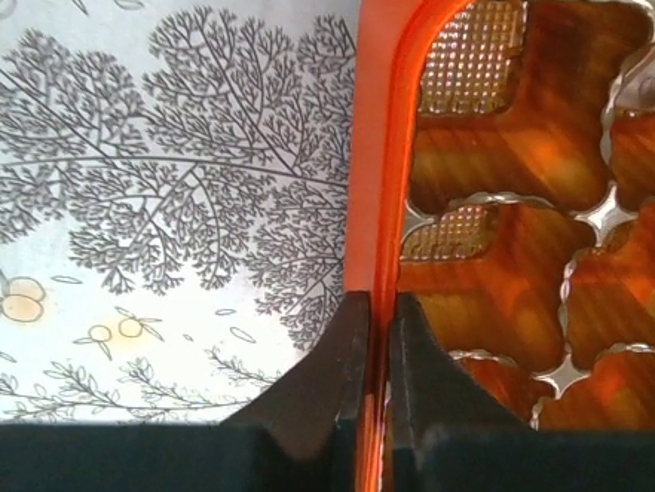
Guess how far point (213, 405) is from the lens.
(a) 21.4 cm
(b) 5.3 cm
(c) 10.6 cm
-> a
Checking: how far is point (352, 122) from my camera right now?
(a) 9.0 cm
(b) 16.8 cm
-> b
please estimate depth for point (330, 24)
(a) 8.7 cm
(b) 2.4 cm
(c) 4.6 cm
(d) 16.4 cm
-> d
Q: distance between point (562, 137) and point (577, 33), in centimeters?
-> 2.6 cm.
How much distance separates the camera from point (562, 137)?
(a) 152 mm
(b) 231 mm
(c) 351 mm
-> a
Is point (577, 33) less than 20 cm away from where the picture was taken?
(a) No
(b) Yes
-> b
